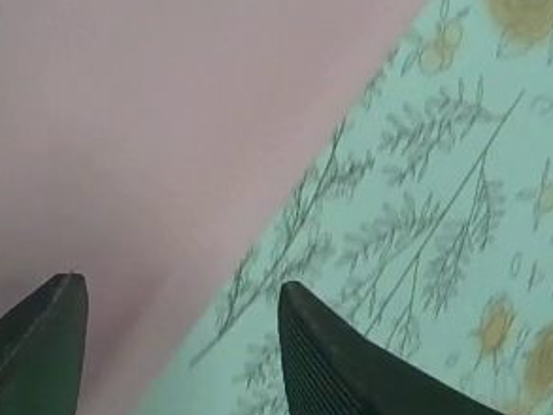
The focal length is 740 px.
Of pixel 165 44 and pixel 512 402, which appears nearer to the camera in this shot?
pixel 165 44

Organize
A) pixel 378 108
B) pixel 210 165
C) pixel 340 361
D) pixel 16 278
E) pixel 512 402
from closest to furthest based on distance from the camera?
pixel 340 361 < pixel 16 278 < pixel 210 165 < pixel 378 108 < pixel 512 402

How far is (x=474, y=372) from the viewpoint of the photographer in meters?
0.27

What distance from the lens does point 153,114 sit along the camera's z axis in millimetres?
174

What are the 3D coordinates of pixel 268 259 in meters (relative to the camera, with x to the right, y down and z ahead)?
(-0.002, 0.014, 0.203)

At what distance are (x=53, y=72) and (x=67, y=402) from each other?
0.07 metres

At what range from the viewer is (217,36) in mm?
179

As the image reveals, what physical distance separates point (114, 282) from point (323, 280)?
6.5cm

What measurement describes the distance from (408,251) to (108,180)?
4.05 inches

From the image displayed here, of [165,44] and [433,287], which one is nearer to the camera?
[165,44]

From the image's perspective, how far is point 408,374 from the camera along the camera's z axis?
0.10m

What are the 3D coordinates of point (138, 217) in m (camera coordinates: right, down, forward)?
(-0.033, 0.003, 0.177)

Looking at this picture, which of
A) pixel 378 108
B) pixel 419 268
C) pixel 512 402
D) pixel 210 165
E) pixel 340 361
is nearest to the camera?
pixel 340 361

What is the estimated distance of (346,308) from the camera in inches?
8.80

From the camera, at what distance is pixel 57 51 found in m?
0.16

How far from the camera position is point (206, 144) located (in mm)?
184

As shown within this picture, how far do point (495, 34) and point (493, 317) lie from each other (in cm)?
9.5

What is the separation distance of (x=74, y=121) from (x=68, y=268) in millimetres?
34

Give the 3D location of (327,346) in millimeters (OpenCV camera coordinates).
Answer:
(7, 19, 105)

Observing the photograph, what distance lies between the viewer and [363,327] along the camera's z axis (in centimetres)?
22.9

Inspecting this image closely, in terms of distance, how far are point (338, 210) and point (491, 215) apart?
6.5cm

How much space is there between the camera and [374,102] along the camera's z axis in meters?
0.21

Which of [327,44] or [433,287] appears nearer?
[327,44]
